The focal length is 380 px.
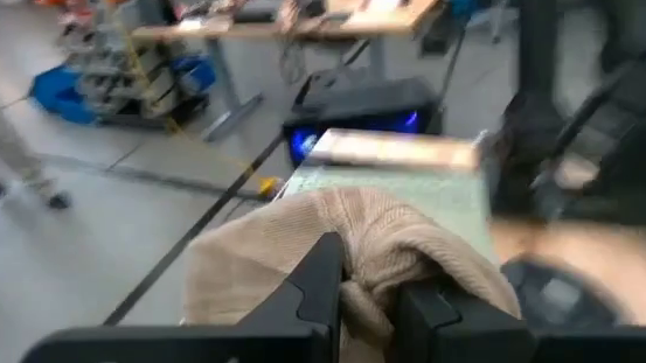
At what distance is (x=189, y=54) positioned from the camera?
3.314m

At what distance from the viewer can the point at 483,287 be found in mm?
73

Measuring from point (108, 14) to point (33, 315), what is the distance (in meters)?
1.755

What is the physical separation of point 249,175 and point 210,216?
1.221ft

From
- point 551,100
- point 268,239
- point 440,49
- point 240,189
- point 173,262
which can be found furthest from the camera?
point 440,49

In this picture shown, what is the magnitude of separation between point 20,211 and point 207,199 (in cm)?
128.0

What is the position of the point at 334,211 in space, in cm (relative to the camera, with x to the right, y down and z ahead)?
(0.3, 0.9, 10.6)

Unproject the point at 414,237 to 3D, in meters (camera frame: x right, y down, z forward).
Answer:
(0.020, 0.012, 0.083)

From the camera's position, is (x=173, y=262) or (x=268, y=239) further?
(x=173, y=262)

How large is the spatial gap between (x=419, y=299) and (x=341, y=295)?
2.3 centimetres

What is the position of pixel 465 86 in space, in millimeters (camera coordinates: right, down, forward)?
(1037, -687, 2750)

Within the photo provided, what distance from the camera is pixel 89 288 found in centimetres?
179.2

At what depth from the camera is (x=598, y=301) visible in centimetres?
39.9

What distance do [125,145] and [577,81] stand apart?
334.3 centimetres

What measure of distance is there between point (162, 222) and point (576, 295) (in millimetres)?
2059

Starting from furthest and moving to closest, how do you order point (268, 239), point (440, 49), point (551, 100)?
1. point (440, 49)
2. point (551, 100)
3. point (268, 239)

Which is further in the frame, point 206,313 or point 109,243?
point 109,243

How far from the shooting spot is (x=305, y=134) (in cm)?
131.9

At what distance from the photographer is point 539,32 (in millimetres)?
458

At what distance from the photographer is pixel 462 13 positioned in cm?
321.8

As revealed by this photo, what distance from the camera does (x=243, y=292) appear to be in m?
0.106

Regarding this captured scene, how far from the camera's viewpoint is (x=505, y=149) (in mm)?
525

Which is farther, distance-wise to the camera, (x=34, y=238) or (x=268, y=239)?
(x=34, y=238)
